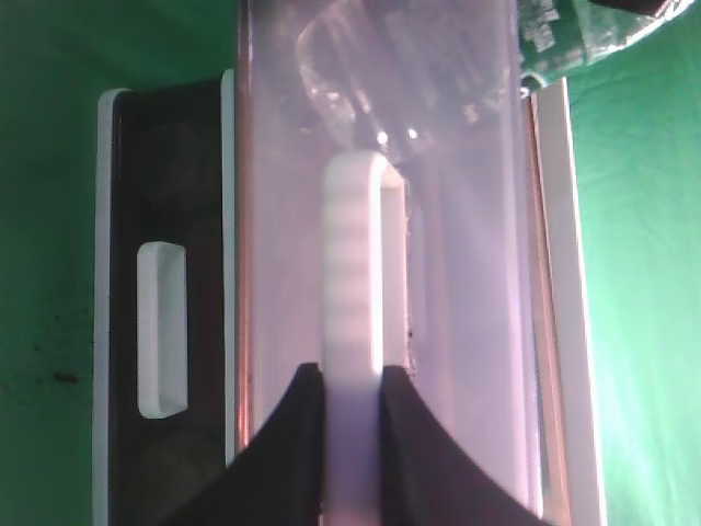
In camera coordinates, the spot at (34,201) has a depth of 30.7 cm.
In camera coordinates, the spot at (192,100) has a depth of 35.2 cm.
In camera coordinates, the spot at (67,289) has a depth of 32.3 cm.
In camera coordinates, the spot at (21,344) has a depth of 28.9 cm.
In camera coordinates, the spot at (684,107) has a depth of 45.9 cm.
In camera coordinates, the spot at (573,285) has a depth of 27.2 cm.
